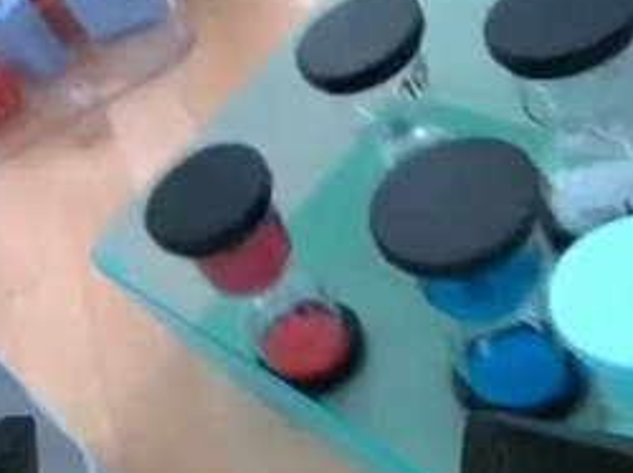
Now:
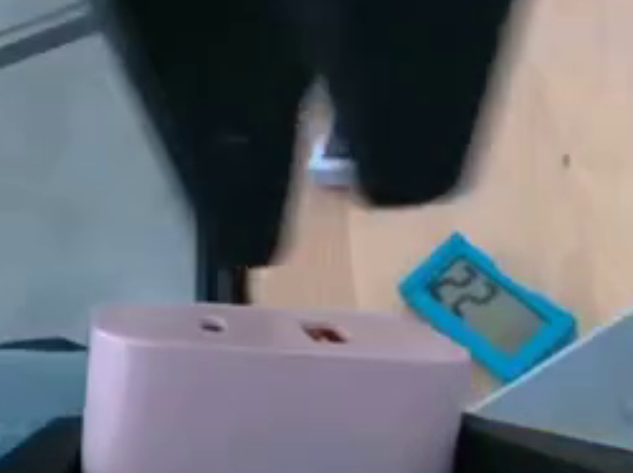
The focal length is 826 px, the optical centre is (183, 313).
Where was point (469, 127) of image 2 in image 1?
moved
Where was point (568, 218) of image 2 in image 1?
[4, 330]
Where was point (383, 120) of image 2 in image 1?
moved
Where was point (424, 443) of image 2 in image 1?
moved
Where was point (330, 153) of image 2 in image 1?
out of view
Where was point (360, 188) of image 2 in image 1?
moved
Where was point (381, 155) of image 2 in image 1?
moved
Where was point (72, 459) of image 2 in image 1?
on the gripper
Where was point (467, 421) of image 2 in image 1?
on the gripper
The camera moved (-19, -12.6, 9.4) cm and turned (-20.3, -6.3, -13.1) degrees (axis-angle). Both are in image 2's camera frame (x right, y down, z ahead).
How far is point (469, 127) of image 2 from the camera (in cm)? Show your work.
Match in image 1: it moved, so can't triangulate
Estimated depth: about 7.8 cm
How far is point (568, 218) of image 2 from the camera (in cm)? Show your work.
Match in image 1: (4, 330)
Lens distortion: small
Corrected for the turn = (4, 330) rotated by (20.3, 6.3, 13.1) degrees = (124, -2)
Disparity in x = 124 - 568 = -444 px
Pixels from centre = 124 - 183 = -59 px
Depth = (focal length * move right - pixels from centre * move ahead) / disparity = (826 * (-19) - (-59) * 9.4) / (-444) = (-15694 - (-554.6)) / (-444) = -15139.4 / (-444) = 34.1 cm
